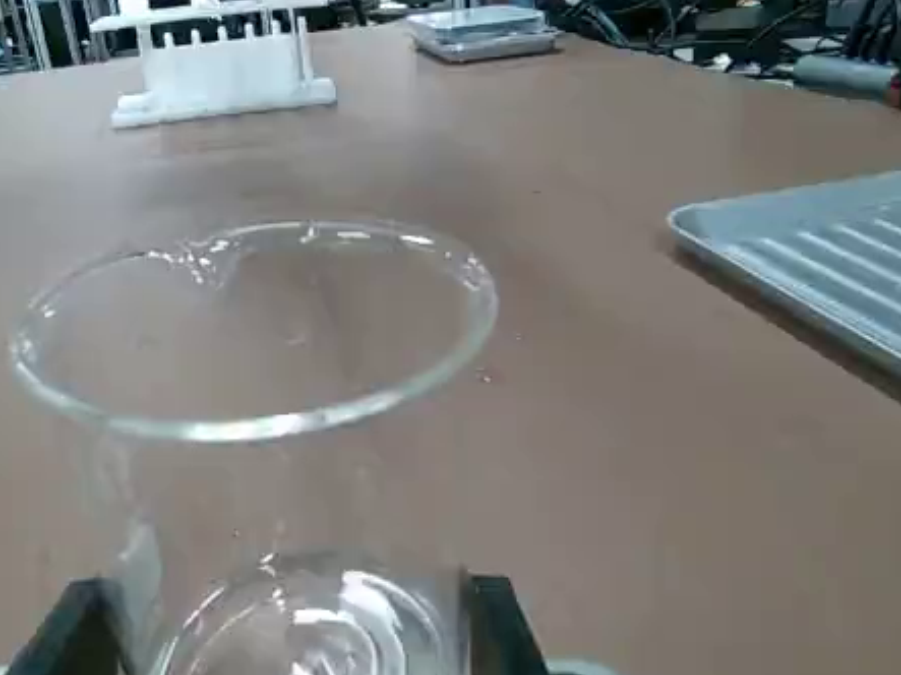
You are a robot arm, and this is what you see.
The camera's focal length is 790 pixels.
Q: How far ahead of the fingertips is the ribbed metal tray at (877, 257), measured along the gripper's pointing direction?
a: 11 centimeters
b: 19 centimeters
c: 33 centimeters
d: 7 centimeters
A: b: 19 centimeters
Q: Exercise: find the lateral displacement from the fingertips to the ribbed metal tray.
a: 24 centimeters to the right
b: 24 centimeters to the left
A: a: 24 centimeters to the right
Q: What up/down adjustment of the end effector, in its own frame, centers it on the ribbed metal tray?
a: 6 centimeters down
b: 6 centimeters up
A: b: 6 centimeters up
